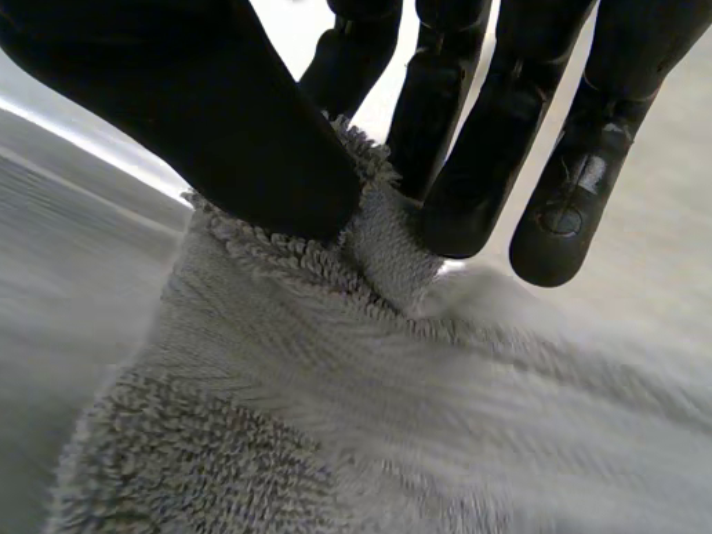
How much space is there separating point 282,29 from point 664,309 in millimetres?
558

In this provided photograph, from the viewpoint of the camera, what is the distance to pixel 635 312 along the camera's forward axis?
58.8 cm

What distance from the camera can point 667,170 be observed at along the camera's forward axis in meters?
0.607

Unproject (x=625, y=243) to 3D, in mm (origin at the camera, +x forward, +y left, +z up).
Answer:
(616, -312, 27)

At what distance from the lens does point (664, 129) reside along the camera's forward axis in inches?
24.55

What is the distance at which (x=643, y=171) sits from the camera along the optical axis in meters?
0.625

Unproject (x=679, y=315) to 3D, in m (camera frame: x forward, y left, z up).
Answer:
(0.557, -0.341, -0.051)

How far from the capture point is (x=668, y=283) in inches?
22.55

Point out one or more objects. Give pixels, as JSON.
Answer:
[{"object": "towel", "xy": [353, 414]}]

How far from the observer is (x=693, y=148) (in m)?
0.596

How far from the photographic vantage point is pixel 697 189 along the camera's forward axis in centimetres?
58.0

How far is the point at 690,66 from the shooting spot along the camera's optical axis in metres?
0.623
